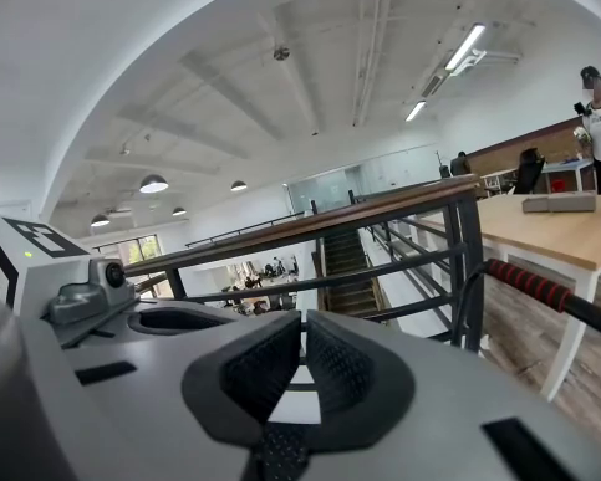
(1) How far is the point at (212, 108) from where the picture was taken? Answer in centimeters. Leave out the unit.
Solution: 339
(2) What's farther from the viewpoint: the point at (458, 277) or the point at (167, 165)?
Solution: point at (167, 165)
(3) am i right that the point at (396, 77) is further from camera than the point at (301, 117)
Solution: no
